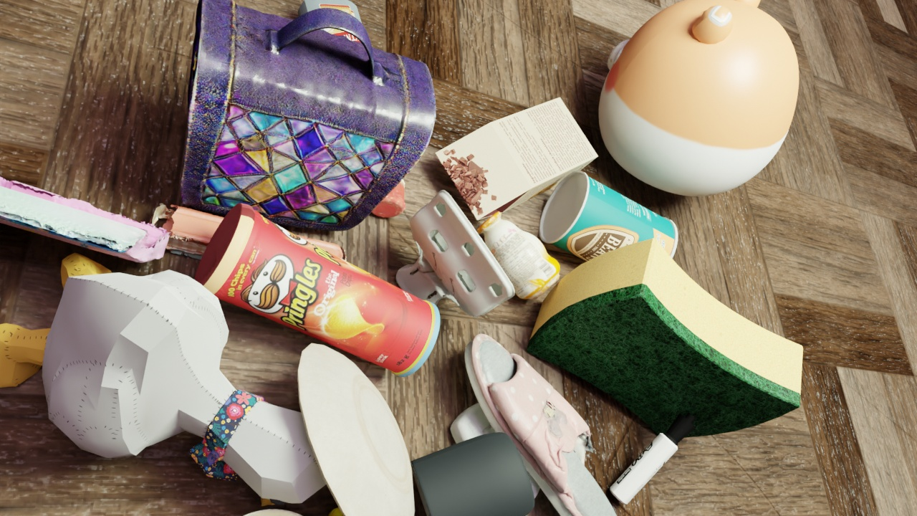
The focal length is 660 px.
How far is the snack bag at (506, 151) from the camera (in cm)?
83.3
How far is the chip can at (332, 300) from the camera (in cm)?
61.1
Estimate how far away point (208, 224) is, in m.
0.612
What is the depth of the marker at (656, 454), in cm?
74.3
